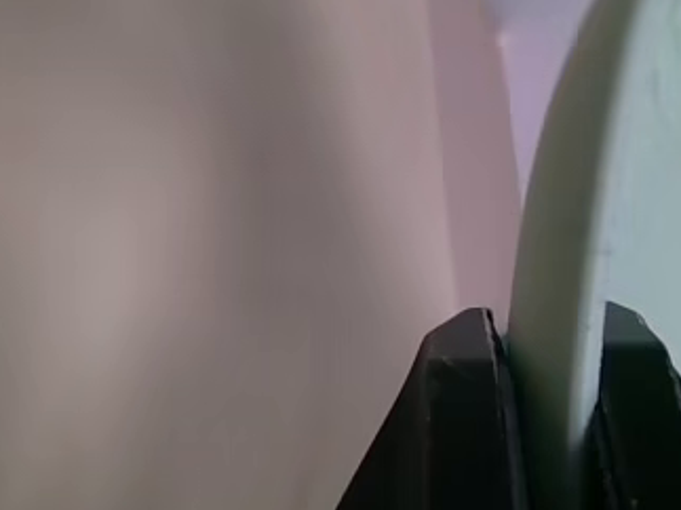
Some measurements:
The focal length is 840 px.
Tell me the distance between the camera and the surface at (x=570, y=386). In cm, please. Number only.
6.8
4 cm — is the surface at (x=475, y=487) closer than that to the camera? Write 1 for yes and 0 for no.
0
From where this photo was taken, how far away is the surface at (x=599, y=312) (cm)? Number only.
7.1
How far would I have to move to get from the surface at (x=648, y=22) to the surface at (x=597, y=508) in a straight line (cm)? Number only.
4.8
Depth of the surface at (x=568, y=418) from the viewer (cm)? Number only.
6.8
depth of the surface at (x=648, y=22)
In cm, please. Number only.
8.1
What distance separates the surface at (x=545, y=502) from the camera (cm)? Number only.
6.8
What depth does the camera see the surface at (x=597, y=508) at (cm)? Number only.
6.4
